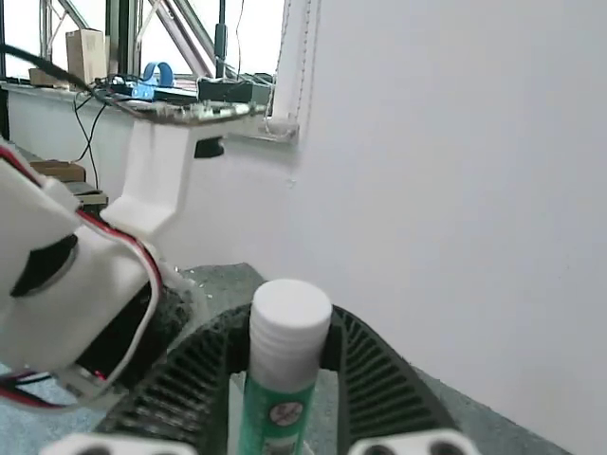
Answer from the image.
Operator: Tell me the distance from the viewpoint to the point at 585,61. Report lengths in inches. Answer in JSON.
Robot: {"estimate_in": 16.0}
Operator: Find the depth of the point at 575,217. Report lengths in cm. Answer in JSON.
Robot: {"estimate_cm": 42.3}
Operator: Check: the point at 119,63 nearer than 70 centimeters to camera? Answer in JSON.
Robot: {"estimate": false}
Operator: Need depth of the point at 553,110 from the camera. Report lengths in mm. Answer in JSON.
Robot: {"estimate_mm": 428}
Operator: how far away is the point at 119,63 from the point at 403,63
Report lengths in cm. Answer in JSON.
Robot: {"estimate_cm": 134.5}
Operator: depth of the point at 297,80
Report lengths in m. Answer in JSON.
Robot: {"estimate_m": 0.675}
